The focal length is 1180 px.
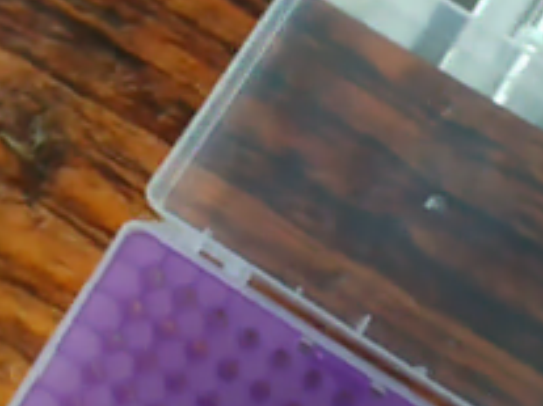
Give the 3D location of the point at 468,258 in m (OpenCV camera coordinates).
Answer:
(0.053, 0.015, 0.318)

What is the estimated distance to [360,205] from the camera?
1.052 feet

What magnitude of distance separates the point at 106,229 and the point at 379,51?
0.294 ft

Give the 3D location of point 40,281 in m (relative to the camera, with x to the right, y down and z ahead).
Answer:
(-0.063, 0.022, 0.330)

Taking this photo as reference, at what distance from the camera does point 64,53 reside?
33.0 centimetres

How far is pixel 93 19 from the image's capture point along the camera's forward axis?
32.9 centimetres

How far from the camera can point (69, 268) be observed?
33.0 centimetres

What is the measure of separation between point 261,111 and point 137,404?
88 mm

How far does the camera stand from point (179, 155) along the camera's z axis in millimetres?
292

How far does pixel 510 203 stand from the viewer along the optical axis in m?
0.317

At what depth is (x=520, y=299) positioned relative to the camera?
31.7 cm

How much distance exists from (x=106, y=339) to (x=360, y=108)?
0.308 ft

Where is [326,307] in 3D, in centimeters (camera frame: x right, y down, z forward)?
(1.5, 2.8, 32.1)

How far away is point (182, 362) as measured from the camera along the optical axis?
281 mm

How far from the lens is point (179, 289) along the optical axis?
281 millimetres

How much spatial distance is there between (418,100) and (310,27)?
0.036m

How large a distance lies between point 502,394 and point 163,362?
0.095 m

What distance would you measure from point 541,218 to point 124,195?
114 millimetres
